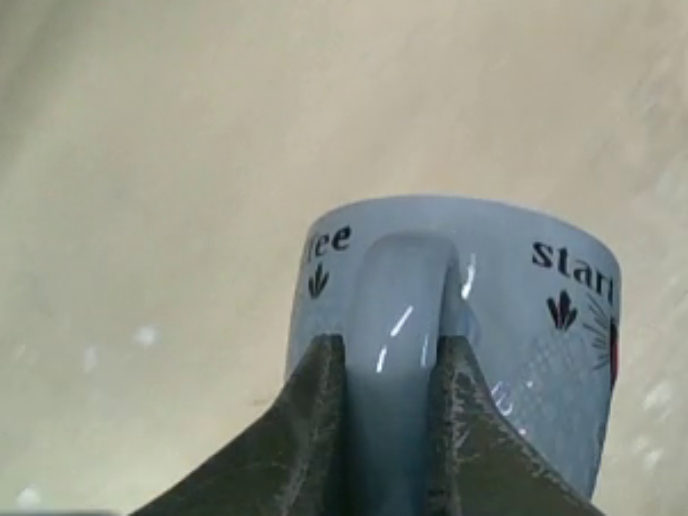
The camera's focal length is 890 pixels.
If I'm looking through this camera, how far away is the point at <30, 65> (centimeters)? About 35.1 cm from the camera.
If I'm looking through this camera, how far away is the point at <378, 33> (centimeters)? About 35.8 cm from the camera.
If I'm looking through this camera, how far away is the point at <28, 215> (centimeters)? About 35.0 cm from the camera.
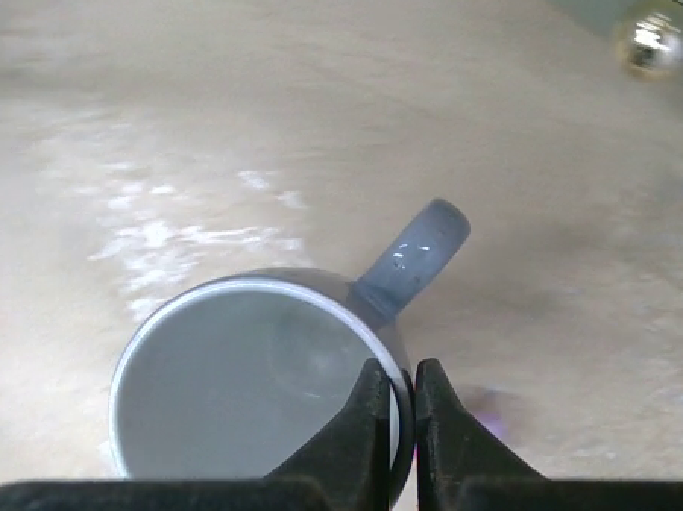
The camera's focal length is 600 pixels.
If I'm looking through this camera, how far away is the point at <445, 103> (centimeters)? About 22.9 cm from the camera.
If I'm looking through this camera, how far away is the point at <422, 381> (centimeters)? About 12.2 cm from the camera.
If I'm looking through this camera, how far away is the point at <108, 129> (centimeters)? About 25.9 cm from the camera.
